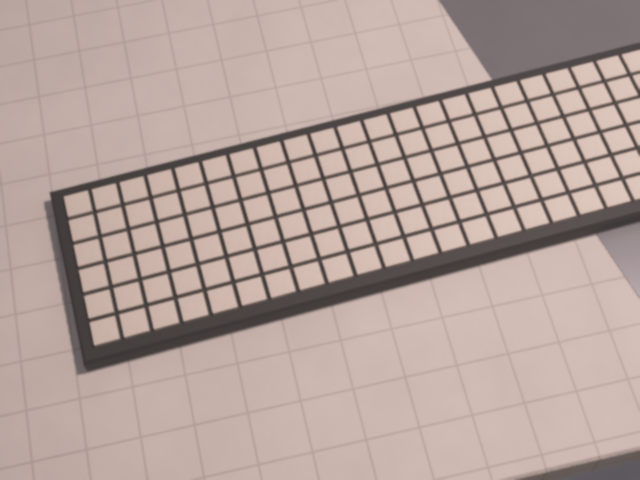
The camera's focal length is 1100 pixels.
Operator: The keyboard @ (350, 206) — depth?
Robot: ~28.6 inches.
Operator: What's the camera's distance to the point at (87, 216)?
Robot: ~28.7 inches.
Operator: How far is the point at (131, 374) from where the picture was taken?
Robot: ~27.4 inches.
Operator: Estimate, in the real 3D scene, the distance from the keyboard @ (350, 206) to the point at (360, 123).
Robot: ~2.7 inches.
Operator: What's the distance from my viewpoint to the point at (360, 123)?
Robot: ~30.0 inches.
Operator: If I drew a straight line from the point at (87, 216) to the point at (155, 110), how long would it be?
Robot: ~4.1 inches.
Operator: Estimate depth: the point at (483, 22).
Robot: ~32.1 inches.
